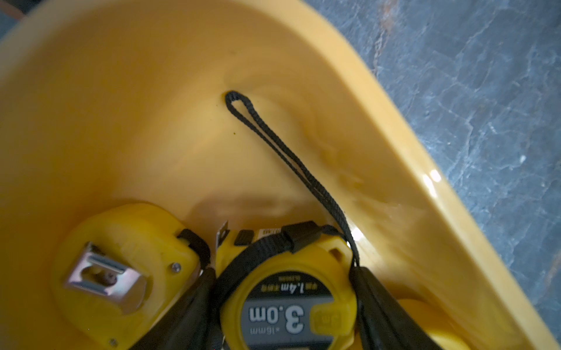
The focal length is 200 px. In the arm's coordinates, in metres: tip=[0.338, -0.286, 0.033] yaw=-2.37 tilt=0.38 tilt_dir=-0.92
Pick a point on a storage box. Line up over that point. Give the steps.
Storage box: at (379, 152)
Where the gripper would land: (283, 280)
Gap right in the image ≈ 0.024 m
Gap up in the image ≈ 0.059 m
Image right, in the arm's axes = (cos(yaw), sin(yaw)) = (cos(-2.37), sin(-2.37)) = (-0.717, -0.697)
Image up, in the arm's axes = (-sin(yaw), cos(yaw)) = (0.697, -0.717)
Move = gap right * image right + gap up * image up = 0.024 * (-0.717, -0.697) + 0.059 * (0.697, -0.717) = (0.024, -0.059) m
Goal = tip + move = (0.338, -0.286) + (0.024, -0.059) = (0.362, -0.345) m
Length of the move = sqrt(0.024^2 + (-0.059)^2) = 0.064 m
Already lined up (within 0.02 m)? 0.064 >= 0.02, so no
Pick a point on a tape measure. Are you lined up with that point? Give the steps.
Tape measure: at (273, 315)
Where the gripper would land: (283, 280)
Gap right in the image ≈ -0.005 m
Gap up in the image ≈ 0.001 m
Image right, in the arm's axes = (cos(yaw), sin(yaw)) = (cos(-2.37), sin(-2.37)) = (-0.717, -0.697)
Image up, in the arm's axes = (-sin(yaw), cos(yaw)) = (0.697, -0.717)
Move = gap right * image right + gap up * image up = -0.005 * (-0.717, -0.697) + 0.001 * (0.697, -0.717) = (0.004, 0.003) m
Goal = tip + move = (0.338, -0.286) + (0.004, 0.003) = (0.342, -0.283) m
Length of the move = sqrt(0.004^2 + 0.003^2) = 0.005 m
Lined up (within 0.02 m)? 0.005 < 0.02, so yes
